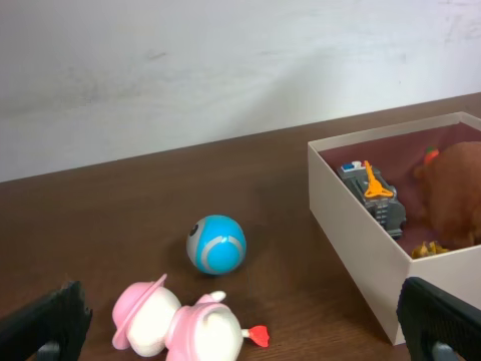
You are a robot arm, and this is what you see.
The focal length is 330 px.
Operator: If the arm must stay on the far side of the brown plush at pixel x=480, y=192 from the blue ball, which side of the brown plush should it be on, left or right?
Robot: right
Operator: Would a hand coming straight in from the left edge of the frame pass the blue ball's horizontal position before reaching the brown plush's?
Robot: yes
